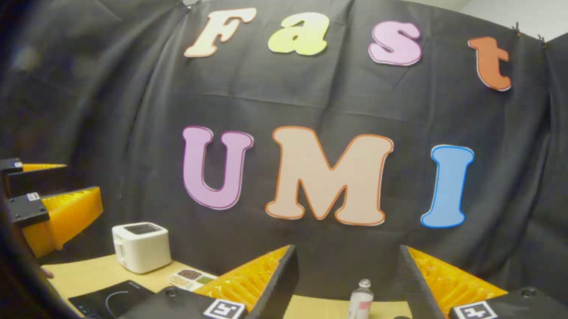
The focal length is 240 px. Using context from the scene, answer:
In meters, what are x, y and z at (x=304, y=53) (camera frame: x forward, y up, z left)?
(0.800, 0.440, -0.055)

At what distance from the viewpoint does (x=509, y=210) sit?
552 millimetres

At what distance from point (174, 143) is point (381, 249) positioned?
81.1cm

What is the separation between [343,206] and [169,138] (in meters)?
0.657

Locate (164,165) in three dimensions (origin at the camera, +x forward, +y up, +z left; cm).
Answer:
(80.1, -3.0, 44.7)

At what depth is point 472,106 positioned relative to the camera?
24.40 inches

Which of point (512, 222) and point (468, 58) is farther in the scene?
point (468, 58)

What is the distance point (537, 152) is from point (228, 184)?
3.784 ft

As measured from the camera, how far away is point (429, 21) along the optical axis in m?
0.696

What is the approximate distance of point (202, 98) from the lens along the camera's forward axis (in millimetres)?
812

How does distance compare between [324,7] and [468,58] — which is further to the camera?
[324,7]

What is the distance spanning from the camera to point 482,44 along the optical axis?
615mm

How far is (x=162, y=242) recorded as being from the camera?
76.8 centimetres

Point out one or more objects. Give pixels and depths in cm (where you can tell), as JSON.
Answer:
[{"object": "small bottle", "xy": [361, 302], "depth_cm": 51.1}, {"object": "white toaster", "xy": [141, 247]}]

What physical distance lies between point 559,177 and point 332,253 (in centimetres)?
87.1

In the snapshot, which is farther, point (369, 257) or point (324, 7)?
point (324, 7)

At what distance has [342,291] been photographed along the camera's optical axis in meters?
0.692

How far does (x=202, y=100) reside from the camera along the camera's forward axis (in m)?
0.812
